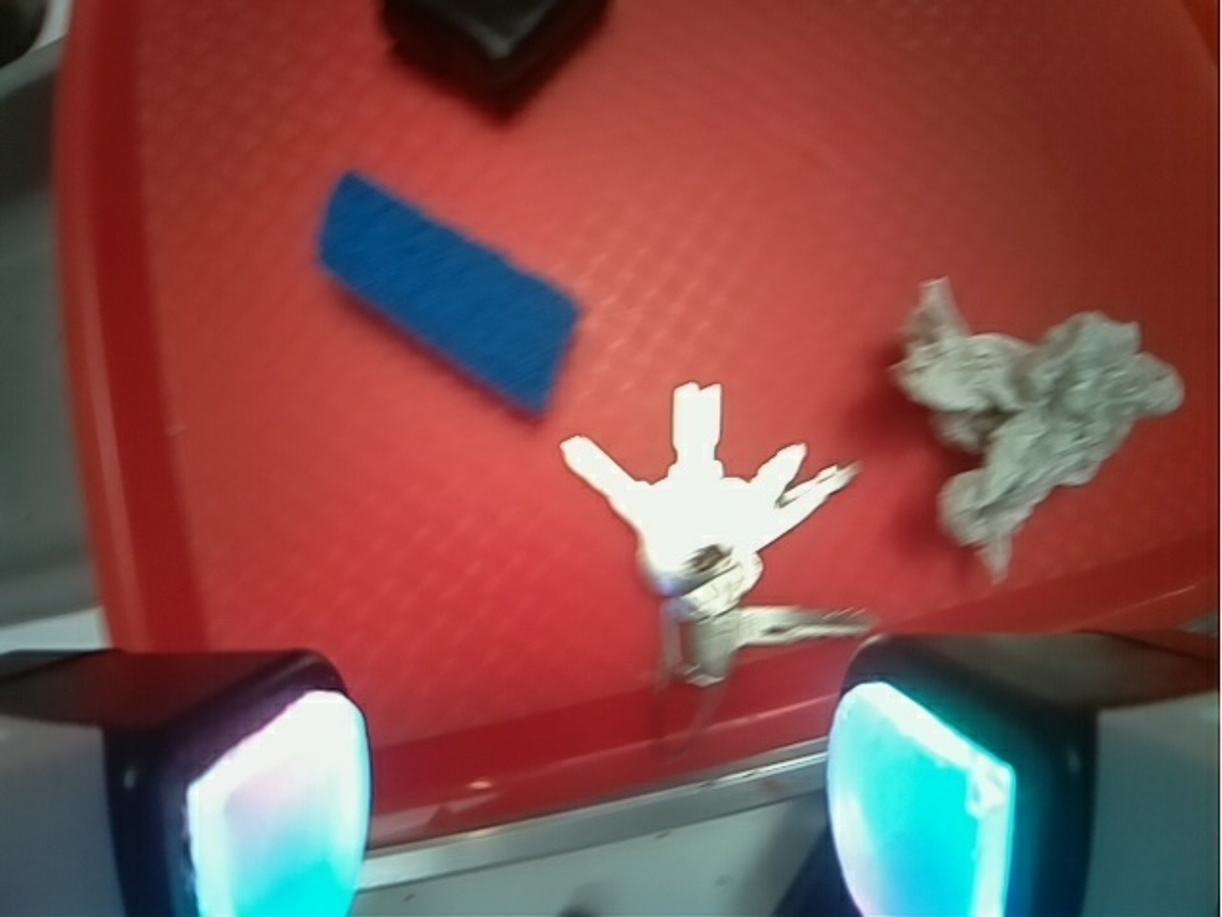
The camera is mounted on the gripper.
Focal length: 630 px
Is the sponge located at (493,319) slimmer than 3.8 centimetres? (yes/no) -> yes
The sponge is the target. Which way does the red tray located at (739,176) have to move in the image to reach it, right or left? -> left
Tell me whether the red tray located at (739,176) needs to go down or up in the image to reach the sponge. -> down
